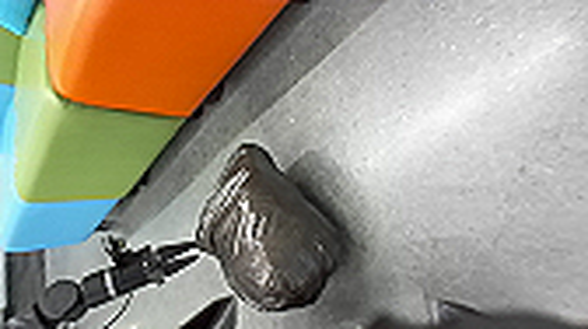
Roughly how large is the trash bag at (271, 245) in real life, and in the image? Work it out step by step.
Physical size ≈ 28.1 cm
Edge pixels: (218, 186), (316, 295)
Size in pixels = sqrt((316 - 218)^2 + (295 - 186)^2) = 147 px
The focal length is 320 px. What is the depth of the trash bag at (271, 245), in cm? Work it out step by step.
Distance from the camera = focal length * physical size / size in pixels = 320 * 28.1 / 147 = 61.2 cm
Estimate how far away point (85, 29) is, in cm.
61.8
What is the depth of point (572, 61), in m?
0.455
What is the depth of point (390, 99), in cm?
63.8
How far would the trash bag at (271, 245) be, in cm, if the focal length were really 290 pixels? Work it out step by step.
Distance from the camera = focal length * physical size / size in pixels = 290 * 28.1 / 147 = 55.4 cm
